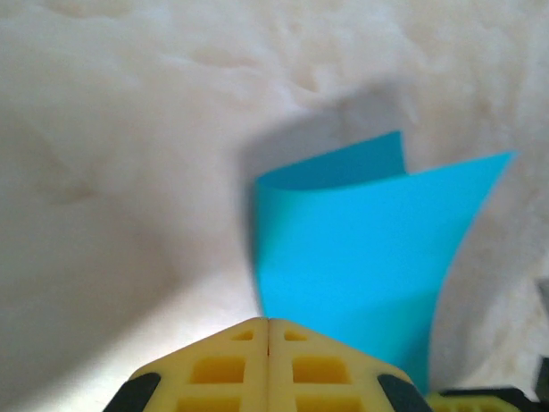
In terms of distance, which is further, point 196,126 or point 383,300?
point 383,300

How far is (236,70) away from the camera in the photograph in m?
0.11

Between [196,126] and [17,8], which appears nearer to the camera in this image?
[17,8]

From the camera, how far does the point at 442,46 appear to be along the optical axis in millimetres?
185

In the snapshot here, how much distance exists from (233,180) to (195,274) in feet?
0.11

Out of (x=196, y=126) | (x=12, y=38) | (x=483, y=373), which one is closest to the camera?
(x=12, y=38)

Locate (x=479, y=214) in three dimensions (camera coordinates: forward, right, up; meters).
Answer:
(0.230, 0.133, -0.006)

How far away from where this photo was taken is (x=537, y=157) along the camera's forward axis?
0.29 metres

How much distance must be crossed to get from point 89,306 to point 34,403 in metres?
0.03

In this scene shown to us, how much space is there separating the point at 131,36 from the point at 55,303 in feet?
0.23

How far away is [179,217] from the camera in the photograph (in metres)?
0.10

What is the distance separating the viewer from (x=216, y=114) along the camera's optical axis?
108 mm

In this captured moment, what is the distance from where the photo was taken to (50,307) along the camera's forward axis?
0.278 ft

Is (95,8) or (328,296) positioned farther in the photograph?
(328,296)

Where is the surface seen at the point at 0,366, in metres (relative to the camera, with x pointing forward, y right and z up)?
(0.079, -0.064, -0.038)

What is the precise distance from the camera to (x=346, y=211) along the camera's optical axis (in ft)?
0.40

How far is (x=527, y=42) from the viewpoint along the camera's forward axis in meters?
0.25

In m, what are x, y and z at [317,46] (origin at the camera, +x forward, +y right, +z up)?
(0.132, 0.016, 0.059)

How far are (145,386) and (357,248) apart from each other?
0.305 ft

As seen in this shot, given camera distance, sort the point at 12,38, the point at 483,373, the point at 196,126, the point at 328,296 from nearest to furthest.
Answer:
the point at 12,38 → the point at 196,126 → the point at 328,296 → the point at 483,373

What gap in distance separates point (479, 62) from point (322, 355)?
216mm

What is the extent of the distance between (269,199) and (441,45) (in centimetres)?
14.1

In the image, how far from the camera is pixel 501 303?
0.27 m
